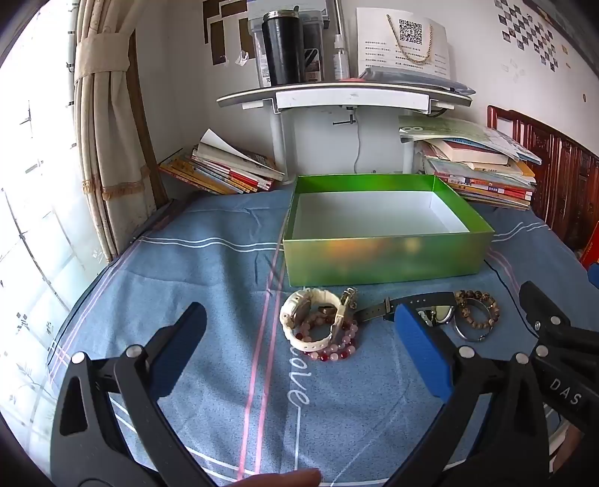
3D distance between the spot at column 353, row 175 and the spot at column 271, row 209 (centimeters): 18.1
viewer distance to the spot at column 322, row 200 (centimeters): 43.3
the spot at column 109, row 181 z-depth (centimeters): 33.0
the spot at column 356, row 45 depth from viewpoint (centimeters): 37.8
